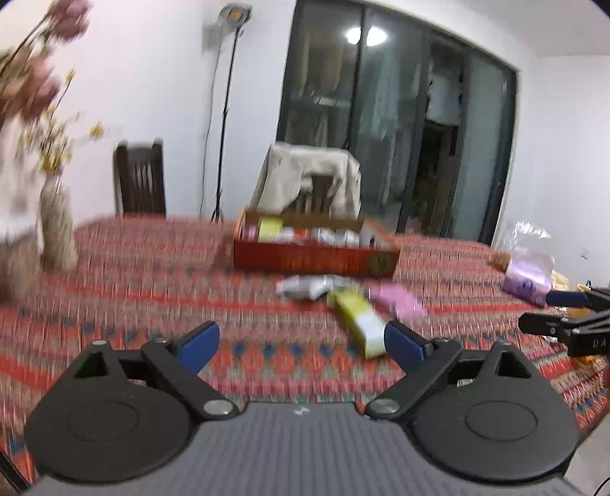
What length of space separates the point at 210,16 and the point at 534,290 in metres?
2.155

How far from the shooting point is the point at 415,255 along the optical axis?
0.711m

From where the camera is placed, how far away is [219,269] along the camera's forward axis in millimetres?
504

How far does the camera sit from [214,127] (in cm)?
164.0

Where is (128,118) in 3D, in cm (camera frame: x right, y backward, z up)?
(-60.4, -77.0, 47.1)

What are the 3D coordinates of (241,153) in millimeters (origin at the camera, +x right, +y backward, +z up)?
(-410, -1800, 671)

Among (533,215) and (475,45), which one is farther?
(533,215)

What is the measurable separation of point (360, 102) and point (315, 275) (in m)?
1.870

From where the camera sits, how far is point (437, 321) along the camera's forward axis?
1.372ft

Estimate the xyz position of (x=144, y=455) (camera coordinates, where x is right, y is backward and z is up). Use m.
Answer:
(-0.030, -0.038, -0.038)

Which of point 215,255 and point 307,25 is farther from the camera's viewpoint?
point 307,25

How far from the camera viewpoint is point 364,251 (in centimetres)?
51.7

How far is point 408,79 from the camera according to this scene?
6.607 feet

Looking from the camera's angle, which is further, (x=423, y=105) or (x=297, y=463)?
(x=423, y=105)

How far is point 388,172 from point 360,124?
1.694 feet

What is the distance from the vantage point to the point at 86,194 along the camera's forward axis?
24.29 inches

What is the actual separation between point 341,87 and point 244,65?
2.562 feet

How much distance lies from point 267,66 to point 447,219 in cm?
201.6

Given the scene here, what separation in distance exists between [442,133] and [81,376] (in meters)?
3.562

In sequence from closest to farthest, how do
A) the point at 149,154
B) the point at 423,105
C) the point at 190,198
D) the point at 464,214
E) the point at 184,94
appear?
the point at 149,154, the point at 184,94, the point at 190,198, the point at 423,105, the point at 464,214

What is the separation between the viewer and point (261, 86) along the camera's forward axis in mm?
1679

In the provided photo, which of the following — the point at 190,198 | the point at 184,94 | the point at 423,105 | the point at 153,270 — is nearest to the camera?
the point at 153,270

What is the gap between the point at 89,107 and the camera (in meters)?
0.534
